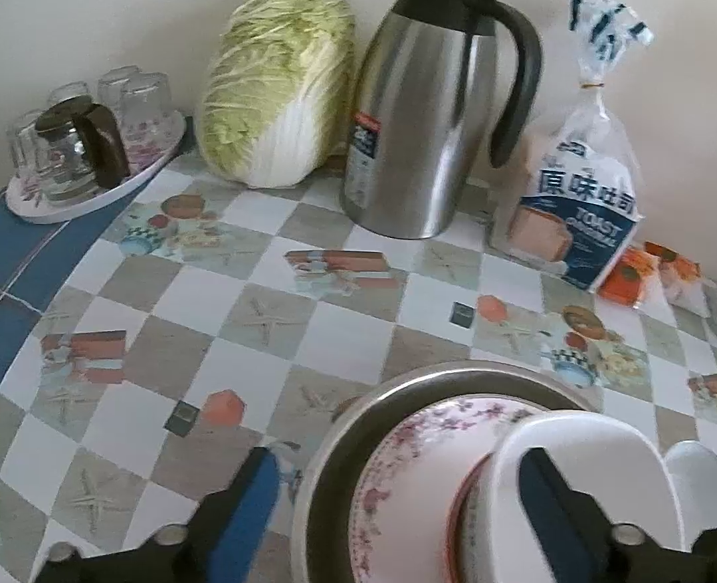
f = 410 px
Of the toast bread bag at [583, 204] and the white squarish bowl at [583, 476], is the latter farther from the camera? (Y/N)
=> N.
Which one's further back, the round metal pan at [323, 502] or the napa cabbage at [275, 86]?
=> Farther: the napa cabbage
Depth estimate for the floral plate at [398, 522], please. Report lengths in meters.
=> Somewhere near 0.201 meters.
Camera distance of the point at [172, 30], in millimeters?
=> Estimated at 439 millimeters.
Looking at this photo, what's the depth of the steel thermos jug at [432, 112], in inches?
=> 12.6 inches from the camera.
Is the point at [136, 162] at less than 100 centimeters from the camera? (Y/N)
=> Y.
